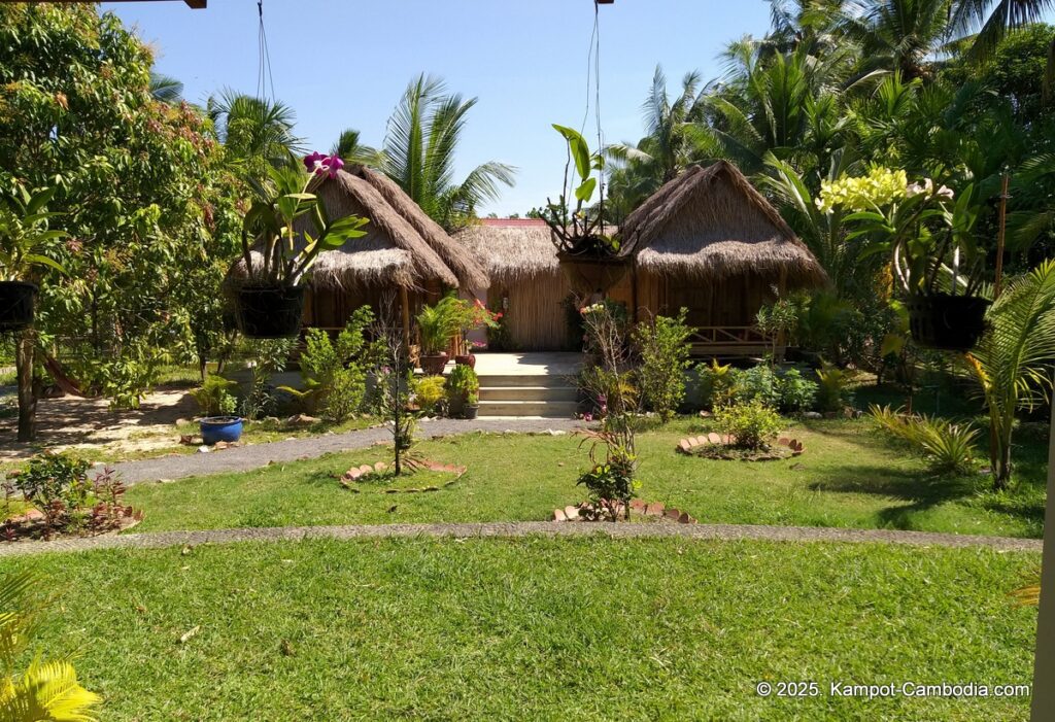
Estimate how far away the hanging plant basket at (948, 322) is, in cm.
319.1
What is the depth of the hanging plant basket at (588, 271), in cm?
378.3
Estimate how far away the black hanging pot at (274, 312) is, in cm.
362.7
